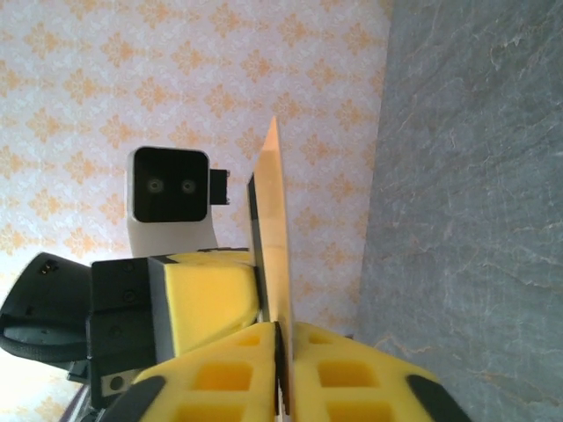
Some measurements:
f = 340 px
<question>Which one is farther, camera-wise: the surface at x=464, y=301 or the surface at x=517, y=247?</question>
<answer>I'd go with the surface at x=464, y=301.</answer>
<question>Compute the depth of the surface at x=548, y=56 in camera coordinates. Answer in inches.</question>
<answer>I'd say 10.4 inches.</answer>
<question>Which has the larger distance to the camera, the surface at x=456, y=362 or the surface at x=255, y=280?</question>
<answer>The surface at x=456, y=362 is deeper.</answer>
<question>Is the surface at x=147, y=260 farther from the camera than the surface at x=191, y=287, or is it the other way around?</question>
<answer>It's the surface at x=147, y=260.</answer>
<question>how far apart the surface at x=464, y=301 and the surface at x=255, y=280
Answer in inches.</question>
<answer>Around 12.0 inches, point to point.</answer>
<question>What's the straight distance from the surface at x=517, y=247 over to the surface at x=548, y=56 in inches?</question>
<answer>Looks like 6.0 inches.</answer>
